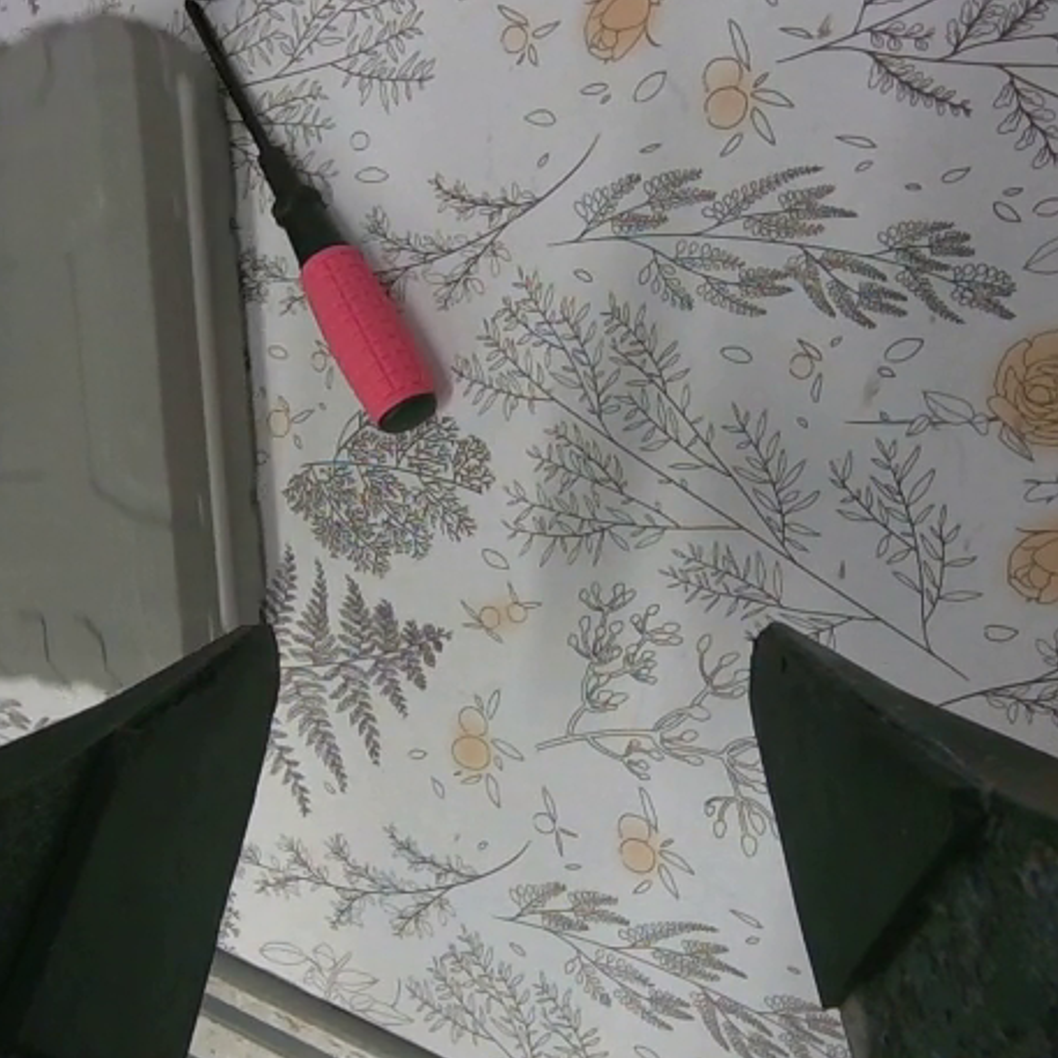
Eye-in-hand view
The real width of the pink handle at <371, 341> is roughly 22mm.
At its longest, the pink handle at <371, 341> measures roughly 55mm.
